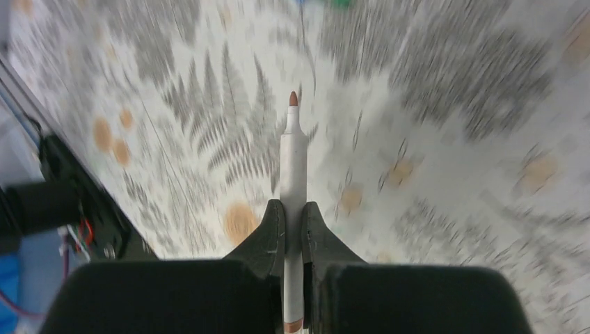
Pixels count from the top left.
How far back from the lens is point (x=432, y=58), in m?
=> 0.152 meters from the camera.
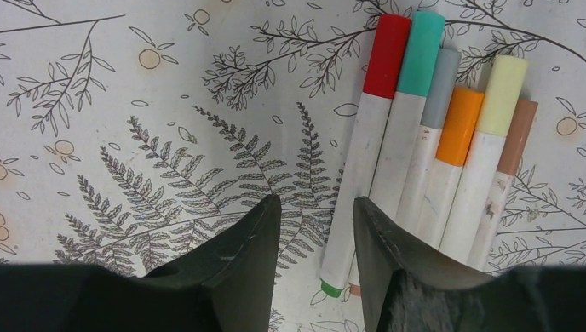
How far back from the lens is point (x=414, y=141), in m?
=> 0.146 meters from the camera.
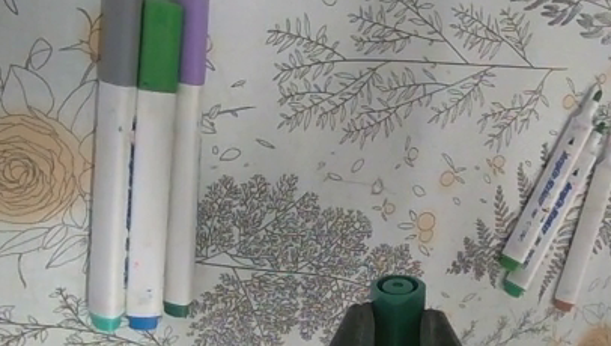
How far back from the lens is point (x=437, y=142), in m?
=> 0.312 meters from the camera.
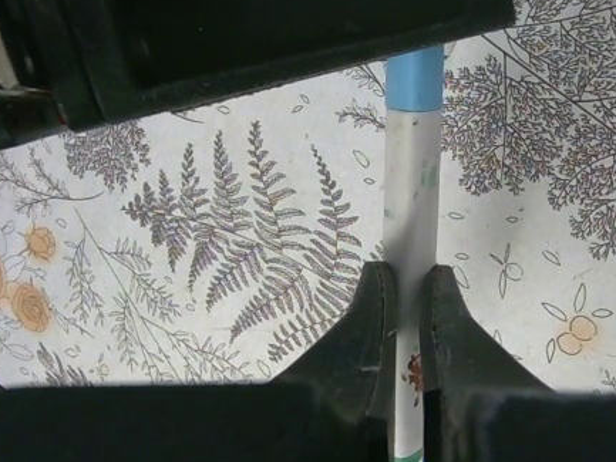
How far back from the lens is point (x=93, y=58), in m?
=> 0.089 meters from the camera.
